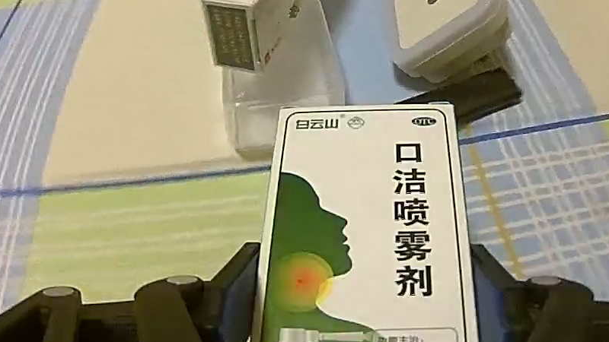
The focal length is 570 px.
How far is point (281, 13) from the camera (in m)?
0.263
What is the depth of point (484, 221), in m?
0.245
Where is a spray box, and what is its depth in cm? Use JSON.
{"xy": [366, 319], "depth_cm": 12.7}
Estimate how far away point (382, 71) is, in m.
0.310
